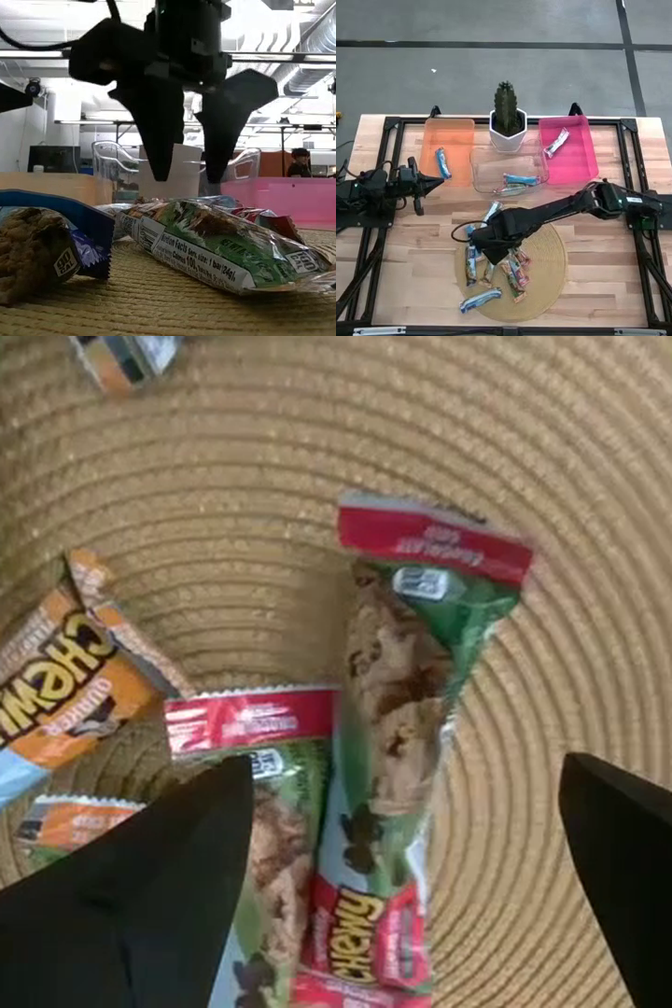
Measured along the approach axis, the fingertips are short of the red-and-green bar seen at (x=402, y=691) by 0.03 meters.
